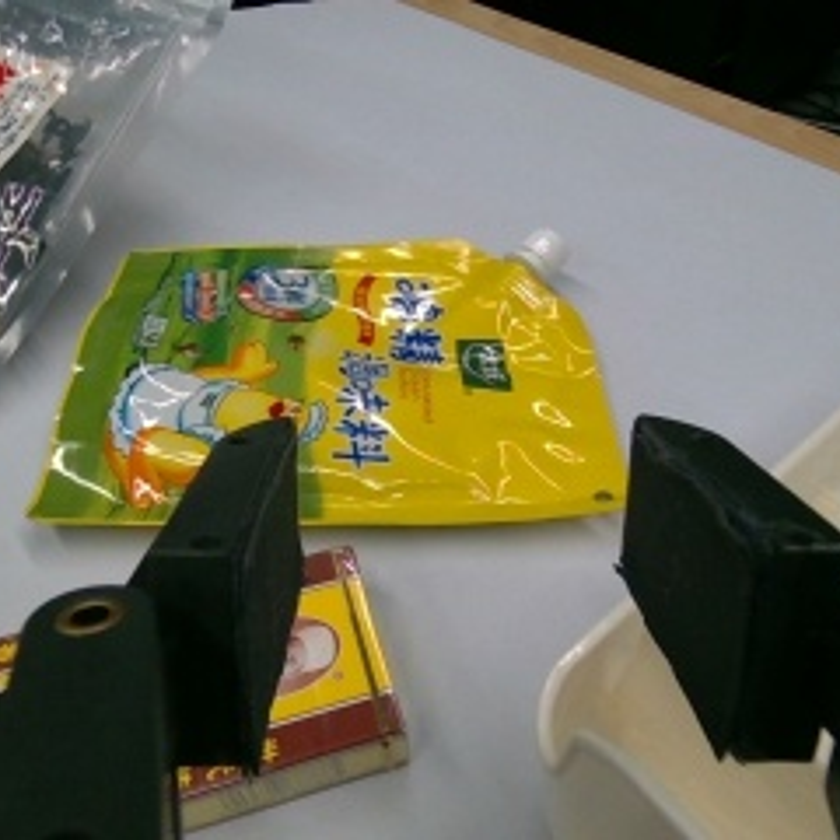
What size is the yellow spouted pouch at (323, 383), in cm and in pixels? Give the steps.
True size ≈ 20.1 cm
Edge pixels: (71, 383), (603, 383)
Size in the image = 603 − 71 = 532 px
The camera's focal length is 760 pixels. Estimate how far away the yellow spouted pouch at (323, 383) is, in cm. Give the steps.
Distance from the camera = focal length × true size / size in the image = 760 × 20.1 / 532 = 28.7 cm
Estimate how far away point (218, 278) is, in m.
0.327
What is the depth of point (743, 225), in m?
0.367
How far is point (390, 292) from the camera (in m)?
0.322
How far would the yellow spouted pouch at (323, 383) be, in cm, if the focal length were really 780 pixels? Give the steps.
Distance from the camera = focal length × true size / size in the image = 780 × 20.1 / 532 = 29.5 cm
